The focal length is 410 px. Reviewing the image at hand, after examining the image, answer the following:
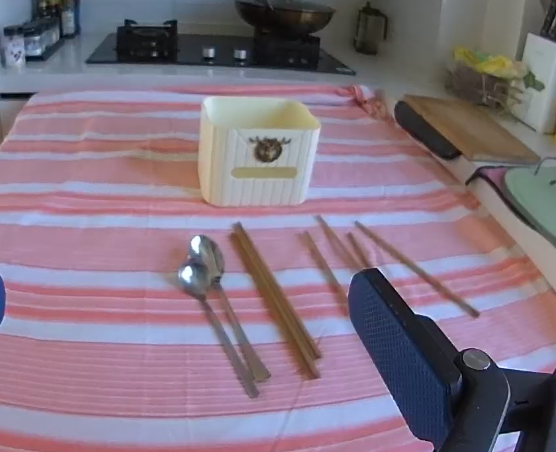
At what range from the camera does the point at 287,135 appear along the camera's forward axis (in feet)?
1.793

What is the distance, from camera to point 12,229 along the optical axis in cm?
45.7

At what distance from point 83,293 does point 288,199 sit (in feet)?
1.063

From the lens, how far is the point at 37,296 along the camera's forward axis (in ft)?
1.269

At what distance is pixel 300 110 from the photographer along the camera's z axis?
62.8 centimetres

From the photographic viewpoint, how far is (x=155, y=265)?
18.56 inches

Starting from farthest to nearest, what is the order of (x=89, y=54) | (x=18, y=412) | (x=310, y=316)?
(x=89, y=54)
(x=310, y=316)
(x=18, y=412)

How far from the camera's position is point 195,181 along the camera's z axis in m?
0.634

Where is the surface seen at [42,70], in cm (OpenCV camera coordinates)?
(-57.6, -38.0, 83.8)

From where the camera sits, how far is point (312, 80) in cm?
99.9

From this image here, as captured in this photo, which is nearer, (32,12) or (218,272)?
(218,272)

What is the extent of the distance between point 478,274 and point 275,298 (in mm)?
308

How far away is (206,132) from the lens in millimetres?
564

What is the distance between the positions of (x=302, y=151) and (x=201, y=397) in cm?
35.7

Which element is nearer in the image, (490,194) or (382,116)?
(490,194)

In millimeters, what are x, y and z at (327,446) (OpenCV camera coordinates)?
(53, 191, 318)

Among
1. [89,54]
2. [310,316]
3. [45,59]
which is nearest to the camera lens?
[310,316]

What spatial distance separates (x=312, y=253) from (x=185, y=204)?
197mm

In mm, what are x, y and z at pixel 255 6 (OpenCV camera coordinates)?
(-42, -615, 1040)

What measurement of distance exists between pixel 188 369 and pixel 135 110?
648 millimetres

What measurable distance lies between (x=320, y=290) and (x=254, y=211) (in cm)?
17.1

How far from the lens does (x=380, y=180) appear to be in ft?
2.368

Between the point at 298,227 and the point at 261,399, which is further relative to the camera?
the point at 298,227
